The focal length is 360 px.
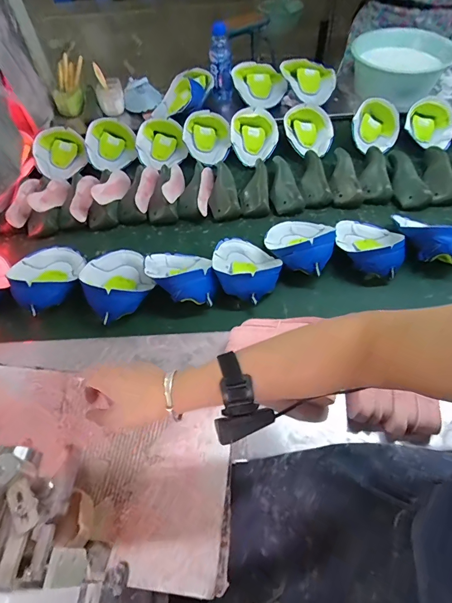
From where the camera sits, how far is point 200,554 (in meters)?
0.500

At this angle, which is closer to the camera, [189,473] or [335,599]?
[335,599]

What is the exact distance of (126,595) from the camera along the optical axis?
0.512 m

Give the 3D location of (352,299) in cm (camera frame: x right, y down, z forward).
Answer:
(27.9, -0.3, 80.0)

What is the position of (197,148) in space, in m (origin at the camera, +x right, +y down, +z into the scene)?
(-0.088, -0.465, 1.105)

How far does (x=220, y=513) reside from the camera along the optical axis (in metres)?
0.531

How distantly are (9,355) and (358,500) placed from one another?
665 mm

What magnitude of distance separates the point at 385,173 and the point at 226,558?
100.7 centimetres

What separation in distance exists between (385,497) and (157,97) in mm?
1306

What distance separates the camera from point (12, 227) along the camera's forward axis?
36.88 inches

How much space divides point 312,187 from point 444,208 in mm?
338

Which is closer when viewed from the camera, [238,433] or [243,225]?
[238,433]

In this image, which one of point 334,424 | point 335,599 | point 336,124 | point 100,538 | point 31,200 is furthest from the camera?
point 336,124

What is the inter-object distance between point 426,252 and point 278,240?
0.325 m

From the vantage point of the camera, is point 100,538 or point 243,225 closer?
point 100,538

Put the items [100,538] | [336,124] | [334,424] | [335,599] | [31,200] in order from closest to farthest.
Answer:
1. [335,599]
2. [100,538]
3. [334,424]
4. [31,200]
5. [336,124]

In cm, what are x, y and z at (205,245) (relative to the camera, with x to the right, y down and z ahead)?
(-5.2, -14.1, 91.4)

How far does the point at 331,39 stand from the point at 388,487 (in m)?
2.748

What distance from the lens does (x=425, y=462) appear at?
18.02 inches

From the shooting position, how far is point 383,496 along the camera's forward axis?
43.8 centimetres

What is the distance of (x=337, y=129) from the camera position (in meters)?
1.148

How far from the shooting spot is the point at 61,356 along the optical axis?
2.295 ft

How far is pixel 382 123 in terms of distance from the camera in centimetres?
115.6
